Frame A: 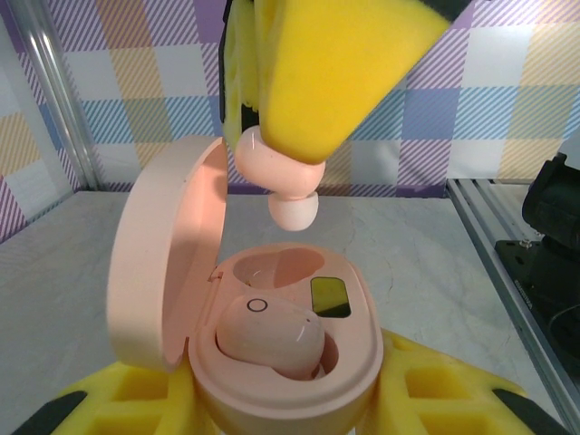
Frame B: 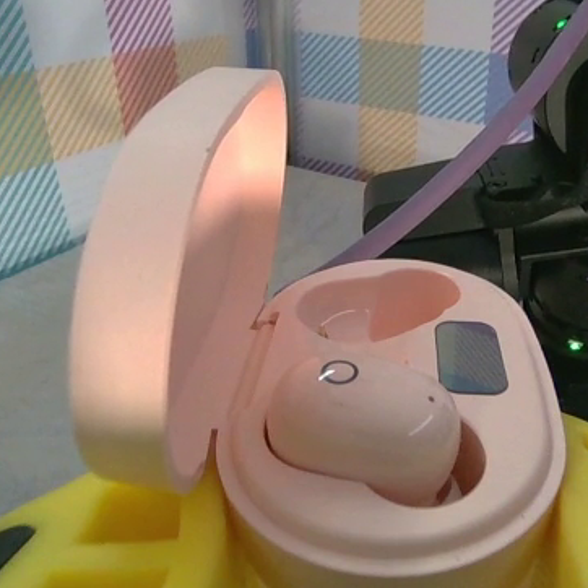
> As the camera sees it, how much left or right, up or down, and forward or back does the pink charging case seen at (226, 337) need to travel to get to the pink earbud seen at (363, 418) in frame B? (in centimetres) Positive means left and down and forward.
[-1.9, 0.4, -2.2]
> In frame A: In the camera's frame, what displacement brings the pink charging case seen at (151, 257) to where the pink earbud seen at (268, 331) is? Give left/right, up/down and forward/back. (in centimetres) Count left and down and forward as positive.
[-1.5, 1.5, 1.5]
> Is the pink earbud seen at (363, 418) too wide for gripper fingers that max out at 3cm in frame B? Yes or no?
no
